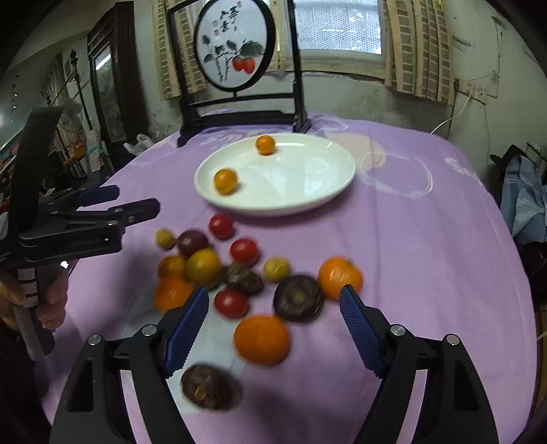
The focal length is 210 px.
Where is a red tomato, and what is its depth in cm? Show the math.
Pixel: (230, 302)
Edge pixels: (216, 295), (246, 312)
Span in pixels = sqrt((246 - 216)^2 + (312 - 295)^2) = 34 px
True span: about 3.0 cm
Depth = focal length * true span / span in pixels = 210 * 3.0 / 34 = 18.5 cm
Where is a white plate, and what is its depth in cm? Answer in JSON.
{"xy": [308, 170], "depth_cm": 33.9}
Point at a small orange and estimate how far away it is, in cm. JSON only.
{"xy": [261, 338], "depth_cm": 13.8}
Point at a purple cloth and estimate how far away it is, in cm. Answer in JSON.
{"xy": [416, 221], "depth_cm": 23.4}
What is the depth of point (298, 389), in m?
0.131
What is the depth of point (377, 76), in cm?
69.1
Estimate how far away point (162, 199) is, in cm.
33.1
